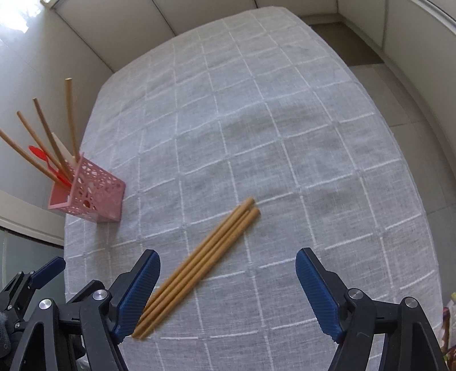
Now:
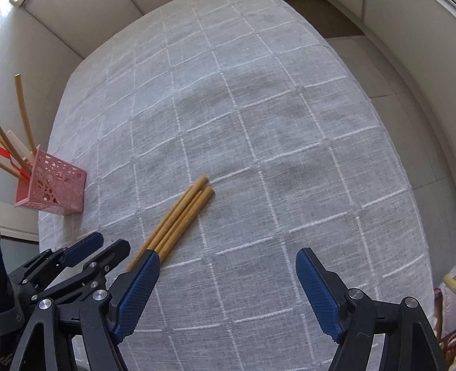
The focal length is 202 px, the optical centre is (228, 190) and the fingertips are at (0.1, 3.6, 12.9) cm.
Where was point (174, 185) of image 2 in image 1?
[221, 203]
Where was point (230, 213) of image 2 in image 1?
[274, 232]
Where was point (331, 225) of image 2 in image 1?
[359, 244]
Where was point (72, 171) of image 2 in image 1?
[112, 181]
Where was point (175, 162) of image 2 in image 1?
[223, 183]
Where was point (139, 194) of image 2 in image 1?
[185, 210]
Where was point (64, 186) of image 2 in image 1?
[104, 195]
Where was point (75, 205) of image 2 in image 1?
[114, 214]
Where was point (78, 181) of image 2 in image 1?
[117, 191]
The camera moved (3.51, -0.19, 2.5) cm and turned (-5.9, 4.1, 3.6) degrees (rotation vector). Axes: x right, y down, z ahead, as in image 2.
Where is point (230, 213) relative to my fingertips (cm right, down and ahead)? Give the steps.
Match in image 1: (274, 232)
Lens distortion: too large to triangulate
Depth ~ 19.4 cm
Right of the camera = (x - centre x) * depth / focal length = (230 - 228) * 19.4 / 202 = 0.2 cm
Down from the camera = (y - centre y) * depth / focal length = (213 - 190) * 19.4 / 202 = 2.2 cm
Offset = (right, down, depth) - fingertips = (0.2, 2.2, 19.4) - (0.1, 3.6, 12.9) = (0.1, -1.4, 6.5) cm
Would closing now pinch that exact spot? no
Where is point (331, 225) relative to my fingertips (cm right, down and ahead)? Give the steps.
Match in image 1: (359, 244)
Lens distortion: too large to triangulate
Depth ~ 16.4 cm
Right of the camera ~ 9.3 cm
Down from the camera ~ 3.1 cm
Offset = (right, down, depth) - fingertips = (9.3, 3.1, 16.4) - (0.1, 3.6, 12.9) = (9.2, -0.5, 3.5) cm
Would closing now pinch that exact spot? no
